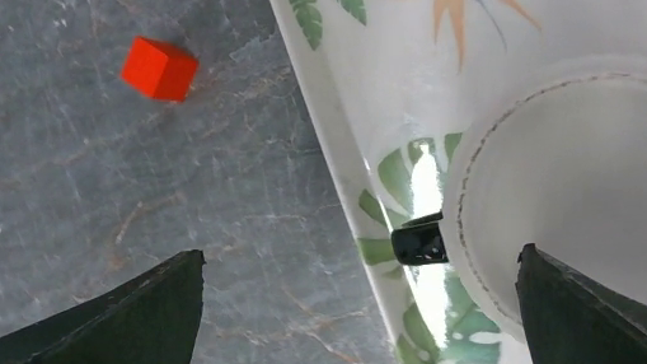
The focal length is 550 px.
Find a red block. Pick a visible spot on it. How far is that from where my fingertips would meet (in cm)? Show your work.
Where the fingertips would meet: at (360, 262), depth: about 15.0 cm
Red block: at (160, 65), depth: about 28.4 cm
Forward = object depth - fingertip depth = 28.4 - 15.0 = 13.4 cm
Right of the fingertips: about -10.5 cm
Down from the fingertips: about -8.7 cm
Total distance = sqrt(forward^2 + right^2 + down^2) = sqrt(13.4^2 + (-10.5)^2 + (-8.7)^2) = 19.1 cm
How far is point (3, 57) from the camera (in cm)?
36.1
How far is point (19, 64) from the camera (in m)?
0.356
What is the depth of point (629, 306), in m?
0.101
